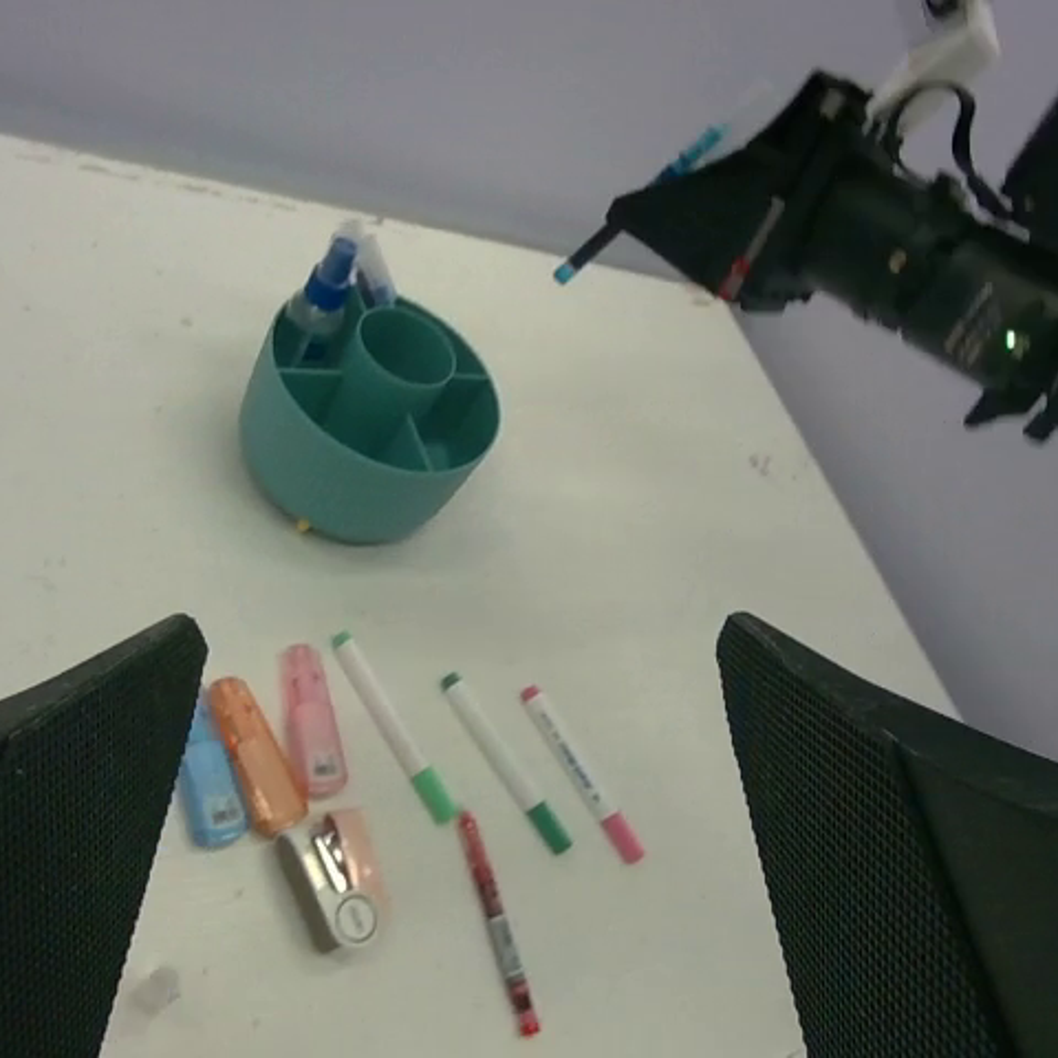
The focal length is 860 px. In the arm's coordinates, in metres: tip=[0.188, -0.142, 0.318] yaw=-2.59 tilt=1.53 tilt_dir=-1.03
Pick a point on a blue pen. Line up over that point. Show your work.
Blue pen: at (217, 821)
Spot straight below the gripper: (146, 1006)
Error right in the image ≈ 0.010 m
Error up in the image ≈ 0.078 m
Image right, in the arm's axes = (cos(yaw), sin(yaw)) = (cos(-2.59), sin(-2.59)) = (-0.852, -0.524)
Image up, in the arm's axes = (-sin(yaw), cos(yaw)) = (0.524, -0.852)
Move = error right · image right + error up · image up = 0.010 · (-0.852, -0.524) + 0.078 · (0.524, -0.852) = (0.032, -0.072) m
New position = tip + move = (0.188, -0.142) + (0.032, -0.072) = (0.220, -0.214) m
Length of the move = √(0.032² + (-0.072)²) = 0.079 m
Already lined up (within 0.02 m)? 0.079 ≥ 0.02, so no
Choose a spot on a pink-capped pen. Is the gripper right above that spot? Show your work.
Pink-capped pen: at (311, 726)
Spot straight below the gripper: (146, 1006)
Error right in the image ≈ 0.050 m
Error up in the image ≈ 0.136 m
Image right, in the arm's axes = (cos(yaw), sin(yaw)) = (cos(-2.59), sin(-2.59)) = (-0.852, -0.524)
Image up, in the arm's axes = (-sin(yaw), cos(yaw)) = (0.524, -0.852)
Move = error right · image right + error up · image up = 0.050 · (-0.852, -0.524) + 0.136 · (0.524, -0.852) = (0.029, -0.142) m
New position = tip + move = (0.188, -0.142) + (0.029, -0.142) = (0.217, -0.284) m
Length of the move = √(0.029² + (-0.142)²) = 0.145 m
Lined up (within 0.02 m)? 0.145 ≥ 0.02, so no
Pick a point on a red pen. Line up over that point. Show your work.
Red pen: at (508, 957)
Spot straight below the gripper: (146, 1006)
Error right in the image ≈ 0.172 m
Error up in the image ≈ 0.037 m
Image right, in the arm's axes = (cos(yaw), sin(yaw)) = (cos(-2.59), sin(-2.59)) = (-0.852, -0.524)
Image up, in the arm's axes = (-sin(yaw), cos(yaw)) = (0.524, -0.852)
Move = error right · image right + error up · image up = 0.172 · (-0.852, -0.524) + 0.037 · (0.524, -0.852) = (-0.127, -0.122) m
New position = tip + move = (0.188, -0.142) + (-0.127, -0.122) = (0.061, -0.264) m
Length of the move = √((-0.127)² + (-0.122)²) = 0.176 m
Already lined up (within 0.02 m)? 0.176 ≥ 0.02, so no
